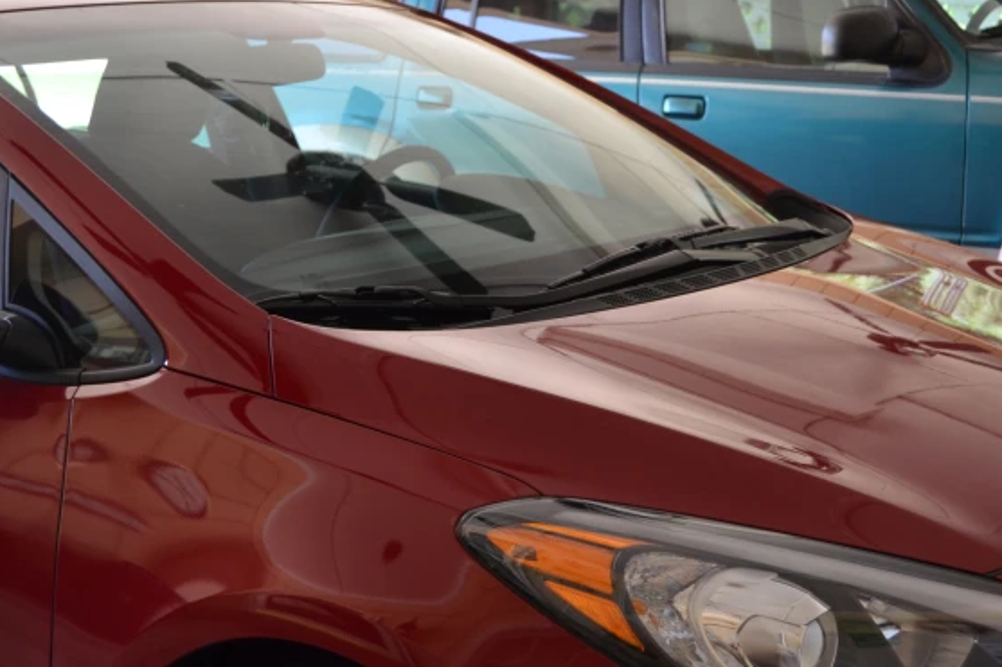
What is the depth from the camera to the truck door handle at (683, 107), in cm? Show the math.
Edge pixels: (661, 106), (705, 108)
Actual size parallel to the image plane ~ 14.3 cm
Size in pixels = sqrt((705 - 661)**2 + (108 - 106)**2) = 44 px
Focal length ~ 1680 px
Distance = focal length * actual size / size in pixels = 1680 * 14.3 / 44 = 546.0 cm
